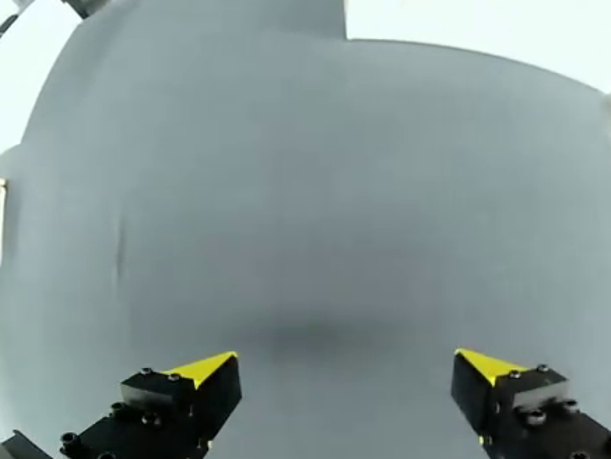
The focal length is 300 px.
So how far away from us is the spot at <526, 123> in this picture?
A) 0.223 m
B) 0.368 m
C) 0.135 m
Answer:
A) 0.223 m
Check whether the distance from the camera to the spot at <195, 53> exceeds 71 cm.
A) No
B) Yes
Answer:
A) No
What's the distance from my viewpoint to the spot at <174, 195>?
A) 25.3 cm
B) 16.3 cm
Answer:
A) 25.3 cm
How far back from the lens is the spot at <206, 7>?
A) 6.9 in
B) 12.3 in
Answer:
B) 12.3 in
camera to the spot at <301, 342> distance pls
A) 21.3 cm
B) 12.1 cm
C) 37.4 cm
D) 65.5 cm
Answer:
A) 21.3 cm
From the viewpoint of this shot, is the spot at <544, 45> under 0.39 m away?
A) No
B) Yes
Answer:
B) Yes
